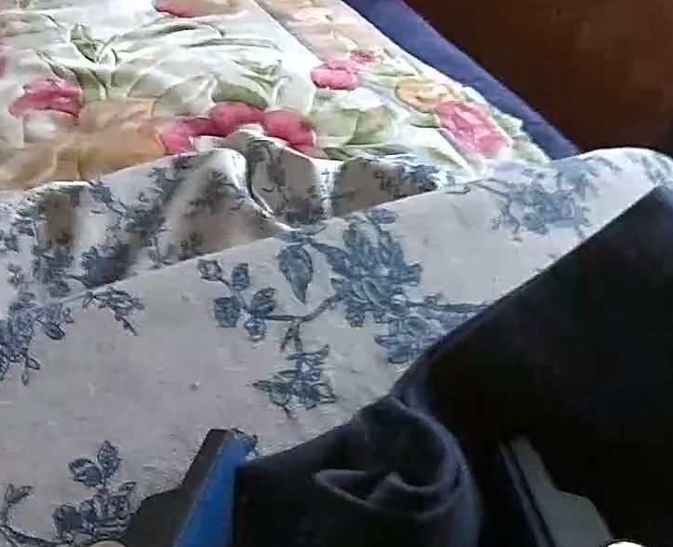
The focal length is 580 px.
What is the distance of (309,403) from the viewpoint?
135mm

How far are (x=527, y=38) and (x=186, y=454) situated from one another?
142.5cm

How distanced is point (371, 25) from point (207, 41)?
294 millimetres

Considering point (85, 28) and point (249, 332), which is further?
point (85, 28)

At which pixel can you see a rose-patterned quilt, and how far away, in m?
(54,72), 0.631 m

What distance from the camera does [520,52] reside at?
132.7 cm

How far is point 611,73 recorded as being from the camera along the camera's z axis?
1163 mm

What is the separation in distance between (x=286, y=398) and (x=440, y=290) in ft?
0.197

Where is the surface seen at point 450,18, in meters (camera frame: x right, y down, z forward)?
(0.301, -0.699, 1.442)

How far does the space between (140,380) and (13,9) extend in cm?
86.3

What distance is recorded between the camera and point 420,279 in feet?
0.556

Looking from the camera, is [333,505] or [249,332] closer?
[333,505]

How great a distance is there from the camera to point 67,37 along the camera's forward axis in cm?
69.2

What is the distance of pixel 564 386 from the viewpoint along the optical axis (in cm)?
12.8

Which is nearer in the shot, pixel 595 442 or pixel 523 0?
pixel 595 442

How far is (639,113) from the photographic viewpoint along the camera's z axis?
1.148 m

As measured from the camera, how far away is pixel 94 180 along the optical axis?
0.477 metres

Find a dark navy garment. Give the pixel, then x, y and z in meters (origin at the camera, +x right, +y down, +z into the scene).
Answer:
(614, 389), at (0.067, 0.028, 0.126)

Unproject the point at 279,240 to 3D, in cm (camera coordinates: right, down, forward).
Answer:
(-1.7, -1.0, 16.7)
